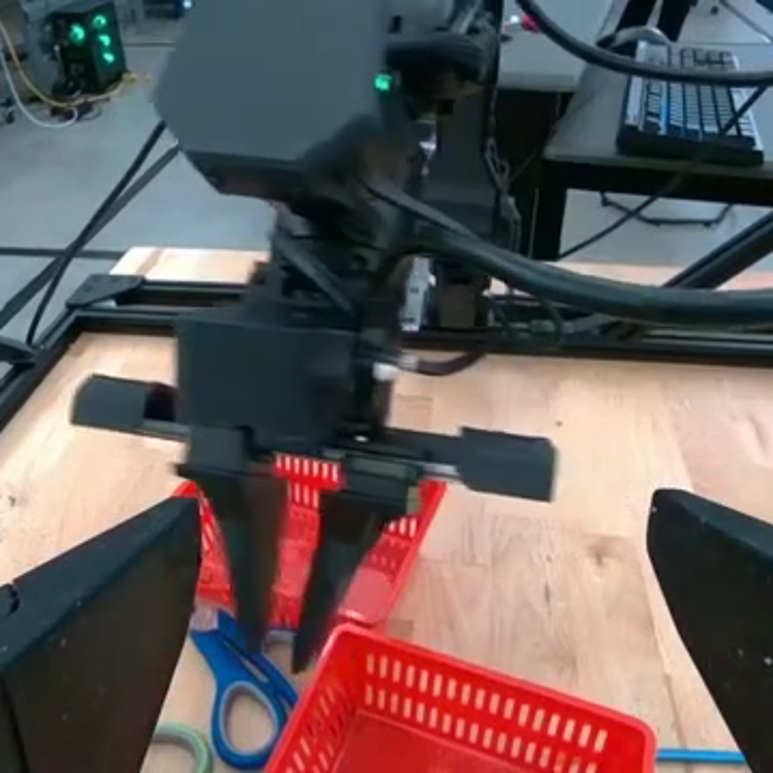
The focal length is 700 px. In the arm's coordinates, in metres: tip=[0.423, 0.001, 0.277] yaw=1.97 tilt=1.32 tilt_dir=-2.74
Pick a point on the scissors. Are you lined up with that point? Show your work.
Scissors: at (248, 675)
Going straight down, the gripper lands: below the picture
Gap right in the picture ≈ -0.077 m
Gap up in the picture ≈ 0.150 m
Picture right, in the arm's axes = (cos(yaw), sin(yaw)) = (cos(1.97), sin(1.97)) = (-0.389, 0.921)
Picture up, in the arm's axes = (-sin(yaw), cos(yaw)) = (-0.921, -0.389)
Move = gap right × picture right + gap up × picture up = -0.077 × (-0.389, 0.921) + 0.150 × (-0.921, -0.389) = (-0.108, -0.129) m
Target = tip + move = (0.423, 0.001) + (-0.108, -0.129) = (0.315, -0.128) m
Length of the move = √((-0.108)² + (-0.129)²) = 0.168 m
Lined up (within 0.02 m)? 0.168 ≥ 0.02, so no
